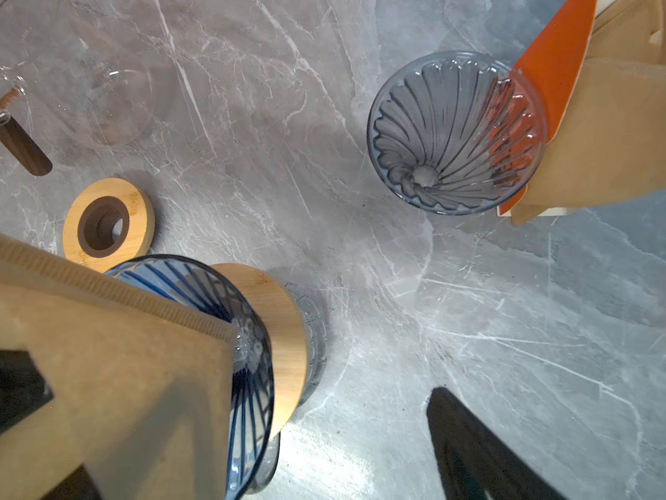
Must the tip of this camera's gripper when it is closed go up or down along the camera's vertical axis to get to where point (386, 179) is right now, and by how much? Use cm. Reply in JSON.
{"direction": "up", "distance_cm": 9.2}

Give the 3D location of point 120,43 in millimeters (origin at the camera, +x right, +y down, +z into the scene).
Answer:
(-273, -248, 327)

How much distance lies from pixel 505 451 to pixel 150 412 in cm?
10.3

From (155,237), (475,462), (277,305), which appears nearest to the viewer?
(475,462)

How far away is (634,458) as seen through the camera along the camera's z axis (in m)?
0.23

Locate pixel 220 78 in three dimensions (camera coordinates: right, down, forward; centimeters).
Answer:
(-13.0, -18.6, 30.8)

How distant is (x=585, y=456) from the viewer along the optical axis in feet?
0.78

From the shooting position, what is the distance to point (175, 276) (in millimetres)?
110

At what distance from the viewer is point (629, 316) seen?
0.812ft

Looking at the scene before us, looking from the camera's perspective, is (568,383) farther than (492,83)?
Yes

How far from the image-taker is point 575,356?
9.68 inches

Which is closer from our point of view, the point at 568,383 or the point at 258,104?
the point at 568,383

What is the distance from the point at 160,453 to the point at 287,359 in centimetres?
7.8

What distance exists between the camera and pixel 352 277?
0.27m

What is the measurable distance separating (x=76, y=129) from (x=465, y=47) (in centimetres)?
45.3

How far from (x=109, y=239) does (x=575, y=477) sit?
46.2cm

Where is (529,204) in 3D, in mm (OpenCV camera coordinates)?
(152, -34, 235)

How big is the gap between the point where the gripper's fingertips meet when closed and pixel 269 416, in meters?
0.01

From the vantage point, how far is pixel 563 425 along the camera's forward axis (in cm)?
24.0

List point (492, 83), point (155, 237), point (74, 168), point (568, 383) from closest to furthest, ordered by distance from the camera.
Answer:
point (492, 83) < point (568, 383) < point (155, 237) < point (74, 168)

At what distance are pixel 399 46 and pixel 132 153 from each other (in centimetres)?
31.7

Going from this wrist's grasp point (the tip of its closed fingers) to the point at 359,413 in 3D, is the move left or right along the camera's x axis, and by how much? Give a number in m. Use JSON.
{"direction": "right", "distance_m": 0.032}

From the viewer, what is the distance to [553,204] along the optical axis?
217mm

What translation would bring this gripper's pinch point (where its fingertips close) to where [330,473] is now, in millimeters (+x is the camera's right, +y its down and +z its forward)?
(7, 131, 150)

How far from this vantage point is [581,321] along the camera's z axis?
24.9 cm

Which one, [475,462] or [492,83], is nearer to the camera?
[475,462]

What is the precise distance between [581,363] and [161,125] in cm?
45.8
